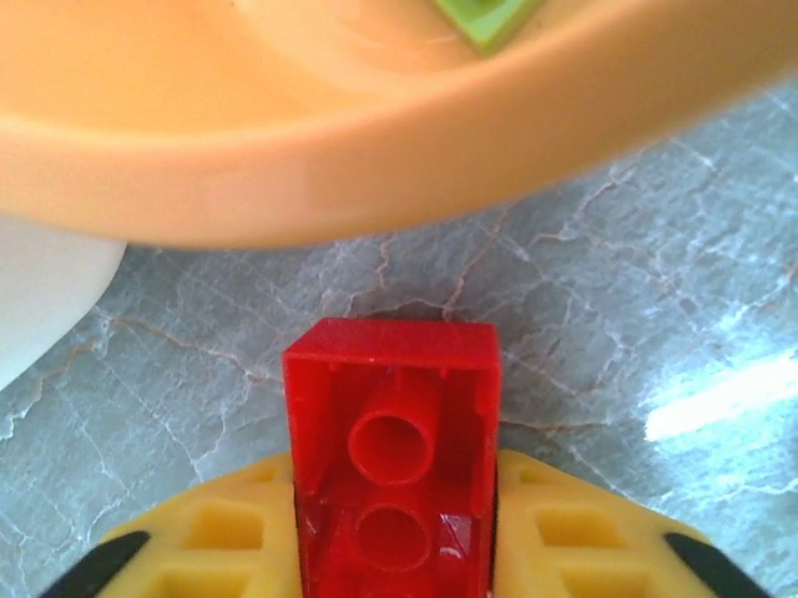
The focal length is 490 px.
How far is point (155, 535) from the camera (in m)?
0.06
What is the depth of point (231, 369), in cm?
10.4
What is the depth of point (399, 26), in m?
0.07
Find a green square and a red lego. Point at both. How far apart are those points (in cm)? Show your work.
Green square: at (489, 24), depth ≈ 6.7 cm
Red lego: at (394, 398), depth ≈ 7.3 cm
Offset in the image plane ≈ 5.5 cm
Depth offset = 7.3 - 6.7 = 0.6 cm
Distance = √(offset in the image plane² + depth offset²) = √(5.5² + 0.6²) = 5.5 cm
